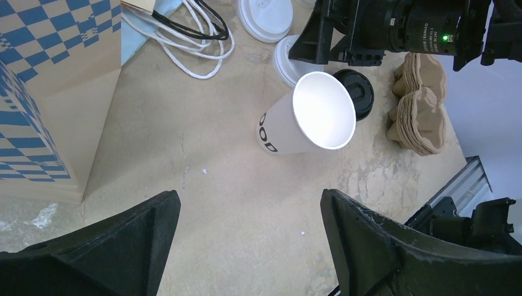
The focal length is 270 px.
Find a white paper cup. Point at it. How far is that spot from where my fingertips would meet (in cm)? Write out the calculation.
Where the fingertips would meet: pixel (251, 195), depth ≈ 14.8 cm
White paper cup: pixel (307, 123), depth ≈ 27.8 cm
Forward = object depth - fingertip depth = 27.8 - 14.8 = 13.0 cm
Right of the fingertips ≈ 5.2 cm
Down from the fingertips ≈ -5.3 cm
Total distance = √(forward² + right² + down²) = √(13.0² + 5.2² + (-5.3)²) = 15.0 cm
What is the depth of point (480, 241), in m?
0.406
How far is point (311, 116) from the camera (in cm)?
28.2
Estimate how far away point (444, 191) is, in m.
0.571
